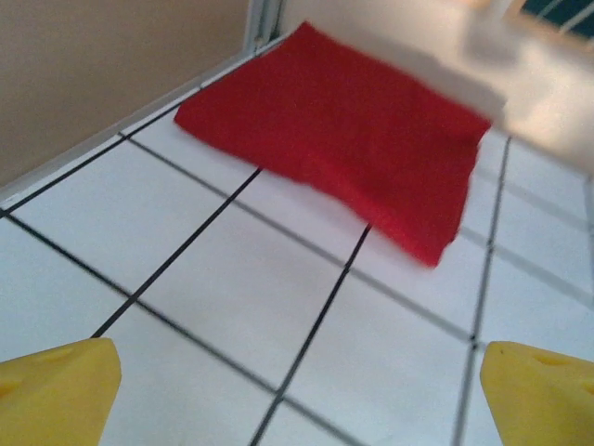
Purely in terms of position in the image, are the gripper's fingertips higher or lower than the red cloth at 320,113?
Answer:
lower
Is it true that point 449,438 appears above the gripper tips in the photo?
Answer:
no
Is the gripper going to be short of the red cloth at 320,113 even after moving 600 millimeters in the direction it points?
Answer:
no
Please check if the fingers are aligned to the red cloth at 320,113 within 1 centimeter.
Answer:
no
